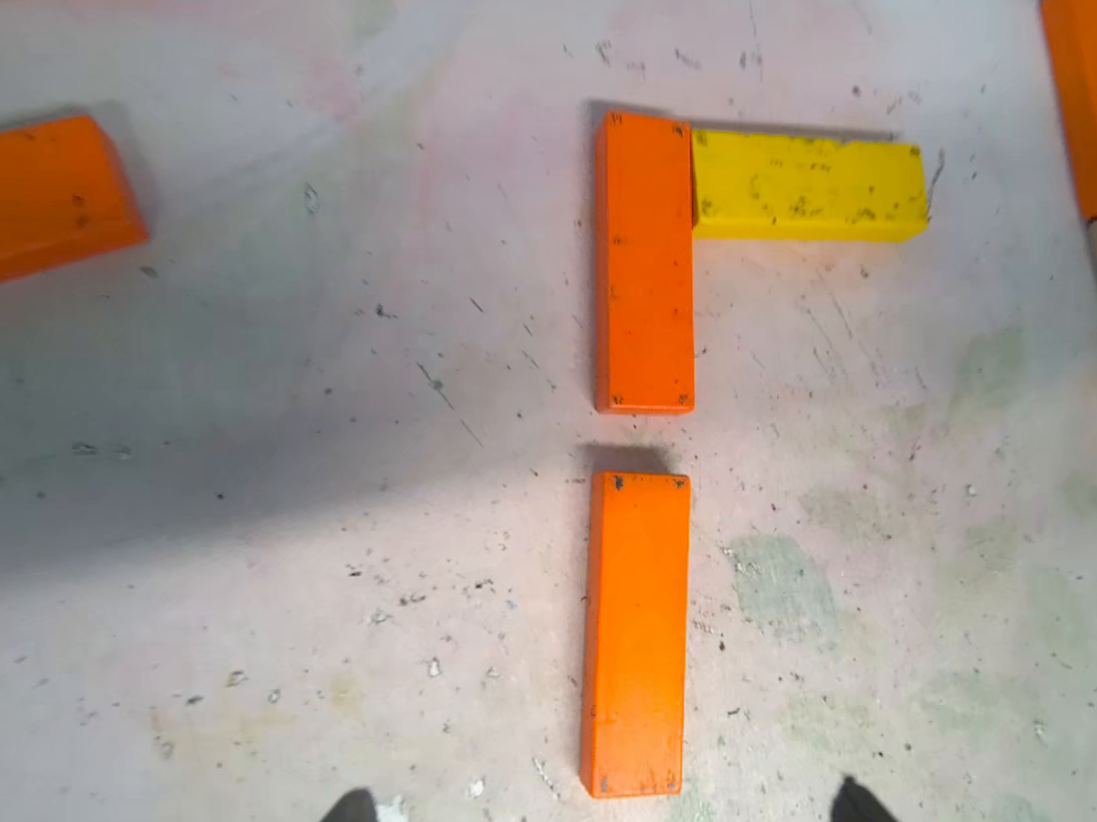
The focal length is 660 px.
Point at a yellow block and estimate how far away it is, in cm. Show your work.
Position in the image: (807, 184)
Edge pixels: (809, 240), (811, 138)
Apparent size = sqrt((811 - 809)^2 + (240 - 138)^2) = 102 px
Physical size: about 3.2 cm
Distance from the camera = focal length * physical size / apparent size = 660 * 3.2 / 102 = 20.7 cm
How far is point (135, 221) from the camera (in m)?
0.172
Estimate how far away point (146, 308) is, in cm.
18.0
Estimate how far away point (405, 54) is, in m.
0.202
